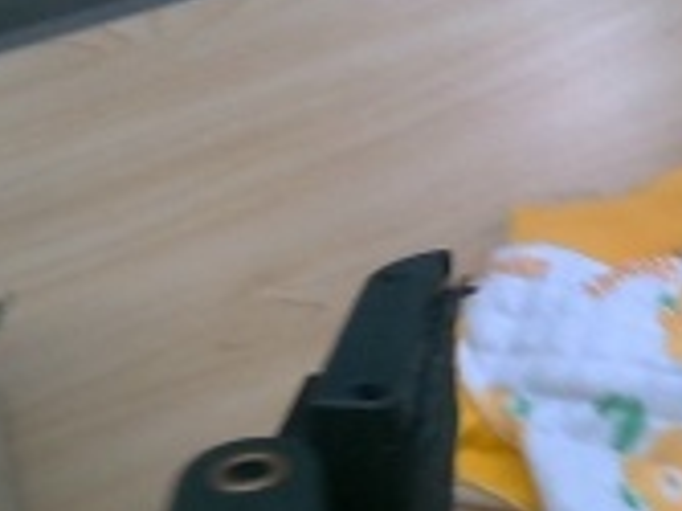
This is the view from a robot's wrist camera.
Between the point at (222, 30) and the point at (304, 316), the lens is nearest to the point at (304, 316).
In the real scene, the point at (173, 337) and the point at (345, 112) are separated by 11cm, point to point.
Relative to the camera, the point at (173, 337) sits at a depth of 28cm.
